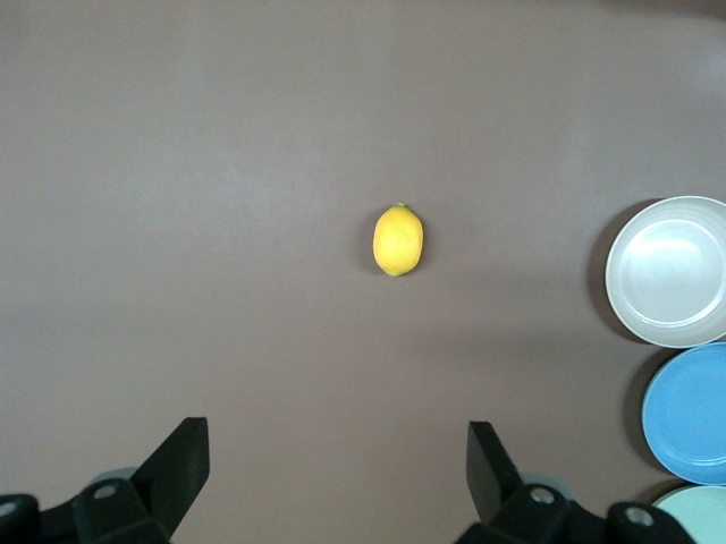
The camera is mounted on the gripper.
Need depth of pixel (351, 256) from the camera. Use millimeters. Pixel (351, 256) has a depth from the camera of 602 mm.
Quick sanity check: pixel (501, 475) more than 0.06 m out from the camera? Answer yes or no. Yes
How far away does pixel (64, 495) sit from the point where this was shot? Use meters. Pixel (64, 495) appears at a camera distance of 0.650 m.
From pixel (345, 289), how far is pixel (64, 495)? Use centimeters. From pixel (345, 289) to pixel (64, 495) it is 52.5 cm.
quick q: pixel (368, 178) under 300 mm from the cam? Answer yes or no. No
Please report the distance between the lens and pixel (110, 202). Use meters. The depth of pixel (110, 202) is 0.606 m.
